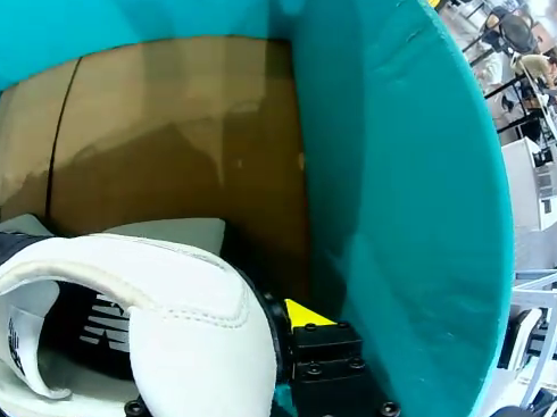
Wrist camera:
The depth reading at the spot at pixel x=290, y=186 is 17.0 centimetres.
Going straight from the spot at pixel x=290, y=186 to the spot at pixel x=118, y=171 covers 12.6 centimetres.
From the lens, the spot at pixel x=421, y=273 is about 7.1 centimetres away.
